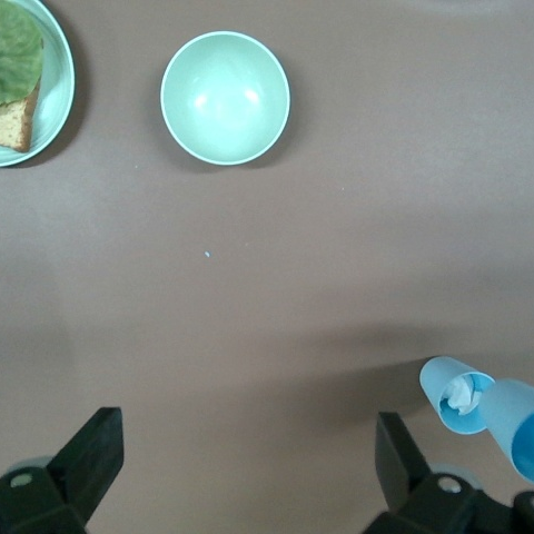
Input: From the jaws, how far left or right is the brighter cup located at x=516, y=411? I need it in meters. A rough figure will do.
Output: right by 0.23 meters
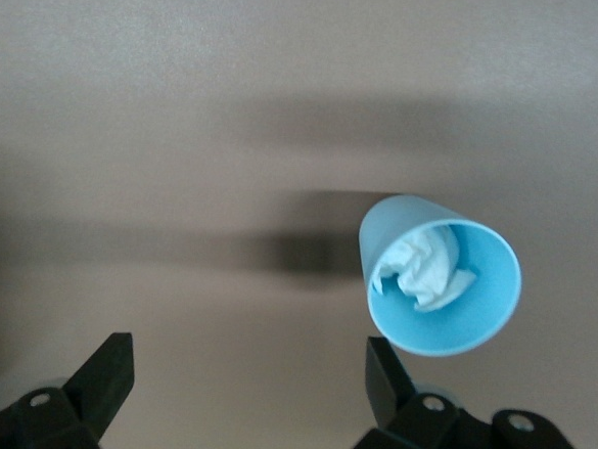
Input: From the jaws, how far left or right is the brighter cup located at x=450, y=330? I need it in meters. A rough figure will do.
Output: right by 0.11 meters
